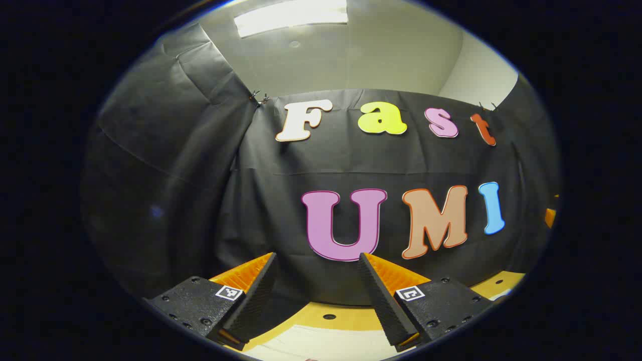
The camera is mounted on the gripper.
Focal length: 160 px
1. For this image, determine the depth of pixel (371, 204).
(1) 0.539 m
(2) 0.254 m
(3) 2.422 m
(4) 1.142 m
(1) 0.539 m
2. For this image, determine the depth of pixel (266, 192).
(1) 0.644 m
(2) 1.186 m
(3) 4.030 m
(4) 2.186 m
(1) 0.644 m
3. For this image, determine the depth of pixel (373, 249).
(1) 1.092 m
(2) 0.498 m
(2) 0.498 m
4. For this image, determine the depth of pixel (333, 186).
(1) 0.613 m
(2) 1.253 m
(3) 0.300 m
(1) 0.613 m
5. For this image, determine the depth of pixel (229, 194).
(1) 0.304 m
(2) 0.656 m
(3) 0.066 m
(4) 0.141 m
(2) 0.656 m
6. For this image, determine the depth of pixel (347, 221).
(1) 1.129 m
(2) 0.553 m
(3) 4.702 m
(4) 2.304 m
(2) 0.553 m
